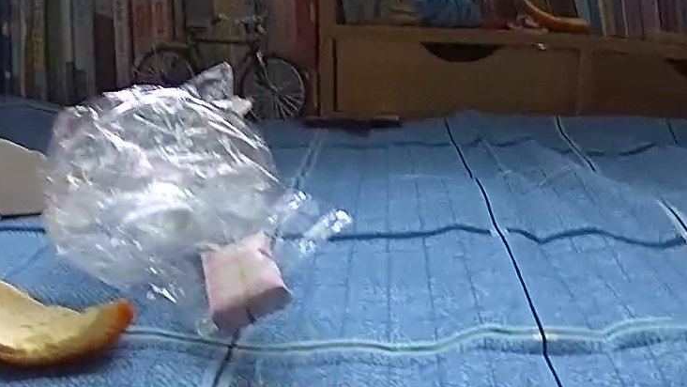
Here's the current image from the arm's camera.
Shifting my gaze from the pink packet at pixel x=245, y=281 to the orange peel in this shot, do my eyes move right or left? left
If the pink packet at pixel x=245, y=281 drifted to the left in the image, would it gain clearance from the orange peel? no
